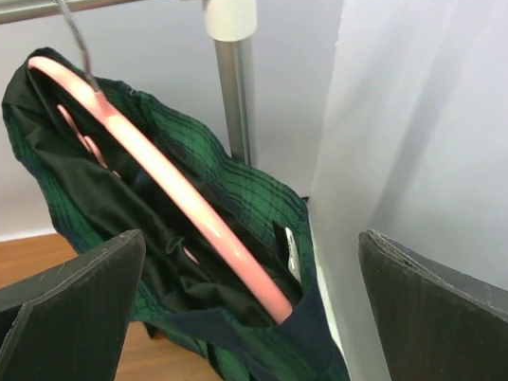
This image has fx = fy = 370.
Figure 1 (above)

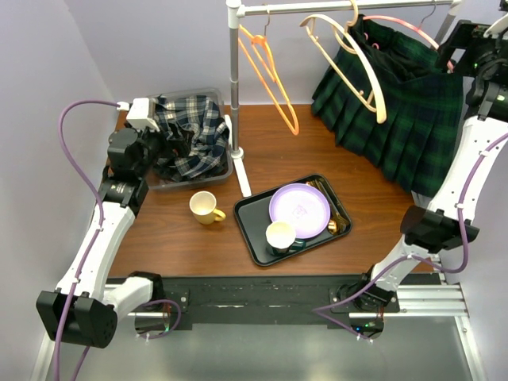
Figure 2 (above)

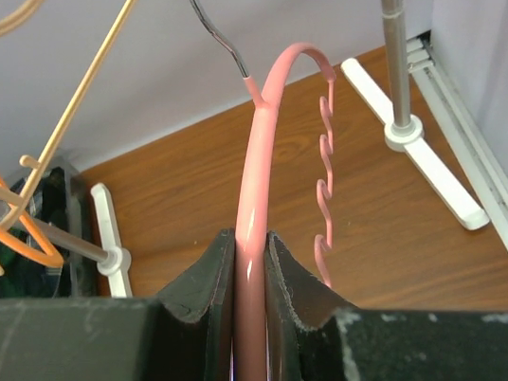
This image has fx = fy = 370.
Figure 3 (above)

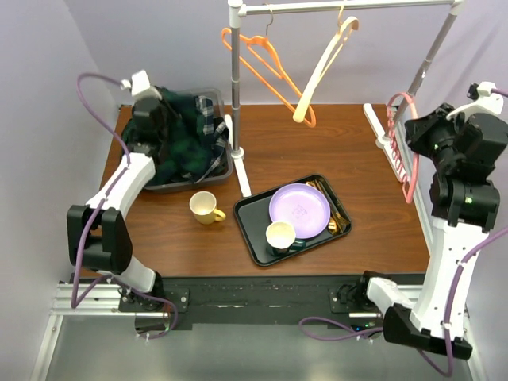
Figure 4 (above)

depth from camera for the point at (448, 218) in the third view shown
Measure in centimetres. 53.5 centimetres.
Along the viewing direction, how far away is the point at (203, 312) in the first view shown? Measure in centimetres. 19.5 centimetres.
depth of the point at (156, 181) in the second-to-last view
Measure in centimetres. 77.0 centimetres.
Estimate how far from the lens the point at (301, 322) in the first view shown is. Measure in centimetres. 17.4 centimetres.
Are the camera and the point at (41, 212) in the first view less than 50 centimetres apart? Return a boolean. False
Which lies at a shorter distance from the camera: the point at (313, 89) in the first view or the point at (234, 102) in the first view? The point at (234, 102) in the first view.
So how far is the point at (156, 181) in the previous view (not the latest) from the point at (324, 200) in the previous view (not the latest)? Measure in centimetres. 35.5 centimetres.
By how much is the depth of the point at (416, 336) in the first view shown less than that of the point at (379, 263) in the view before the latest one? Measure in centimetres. 44.4 centimetres.
